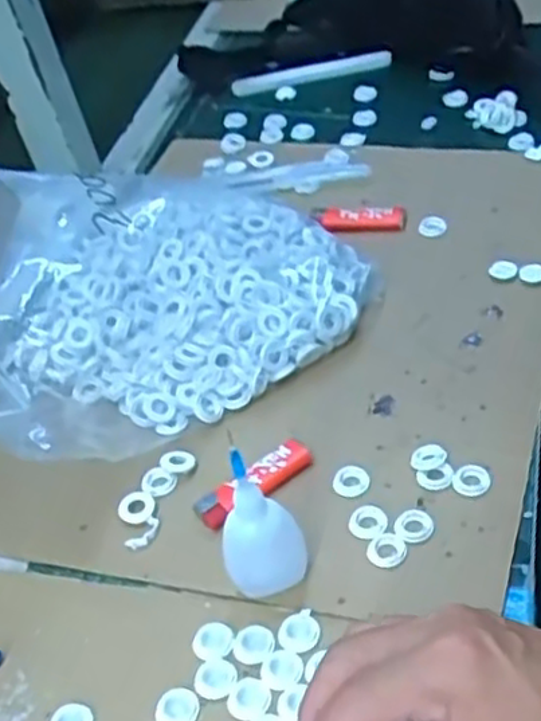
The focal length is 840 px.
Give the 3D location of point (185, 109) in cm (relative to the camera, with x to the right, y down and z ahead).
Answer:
(-8.7, -26.3, 95.8)

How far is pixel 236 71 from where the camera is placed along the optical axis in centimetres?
99.8

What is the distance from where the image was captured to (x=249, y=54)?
1.012 meters

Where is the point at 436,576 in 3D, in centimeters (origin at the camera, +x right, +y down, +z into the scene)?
(9.6, 12.5, 46.7)

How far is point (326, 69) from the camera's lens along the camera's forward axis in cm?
95.3

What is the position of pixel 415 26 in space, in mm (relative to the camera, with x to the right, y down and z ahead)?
(157, -350, 939)

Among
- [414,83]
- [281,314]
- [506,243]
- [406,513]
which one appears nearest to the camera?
[406,513]

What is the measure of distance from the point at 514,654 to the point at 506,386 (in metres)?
0.283

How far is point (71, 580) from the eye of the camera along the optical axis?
516 mm

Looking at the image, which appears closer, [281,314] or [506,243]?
[281,314]

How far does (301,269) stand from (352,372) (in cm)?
8.7

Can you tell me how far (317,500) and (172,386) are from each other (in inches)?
5.67

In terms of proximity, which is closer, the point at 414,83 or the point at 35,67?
the point at 35,67

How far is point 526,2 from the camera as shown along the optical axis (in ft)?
3.855

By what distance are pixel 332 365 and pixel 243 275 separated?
0.305 ft

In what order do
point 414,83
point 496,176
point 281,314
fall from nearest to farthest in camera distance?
point 281,314 < point 496,176 < point 414,83

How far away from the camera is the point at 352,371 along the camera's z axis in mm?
608

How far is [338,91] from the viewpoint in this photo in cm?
92.7

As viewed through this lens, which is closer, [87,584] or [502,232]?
[87,584]

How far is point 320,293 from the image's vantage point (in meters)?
0.621

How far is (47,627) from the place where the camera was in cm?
49.3

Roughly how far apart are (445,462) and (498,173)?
343 millimetres

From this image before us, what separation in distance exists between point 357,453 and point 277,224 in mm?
218
